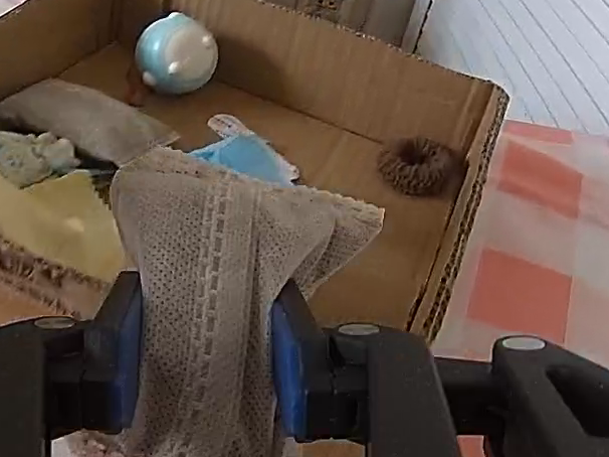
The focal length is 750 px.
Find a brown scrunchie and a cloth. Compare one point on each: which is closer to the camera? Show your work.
Brown scrunchie: pixel (414, 167), depth ≈ 39.5 cm
Cloth: pixel (213, 240), depth ≈ 15.3 cm
Compare the depths: 15.3 < 39.5
Answer: cloth
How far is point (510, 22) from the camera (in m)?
0.770
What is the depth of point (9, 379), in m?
0.089
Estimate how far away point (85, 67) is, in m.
0.453
